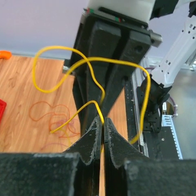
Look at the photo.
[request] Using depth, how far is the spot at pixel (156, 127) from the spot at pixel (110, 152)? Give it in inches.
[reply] 21.7 inches.
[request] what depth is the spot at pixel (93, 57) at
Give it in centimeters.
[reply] 15.7 centimeters.
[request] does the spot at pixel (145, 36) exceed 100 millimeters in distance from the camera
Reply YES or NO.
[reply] YES.
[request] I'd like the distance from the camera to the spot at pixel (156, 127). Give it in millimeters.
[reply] 588 millimeters.
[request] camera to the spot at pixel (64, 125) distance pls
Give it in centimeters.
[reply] 57.4 centimeters.
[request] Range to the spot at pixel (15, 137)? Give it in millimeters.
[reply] 537 millimeters.
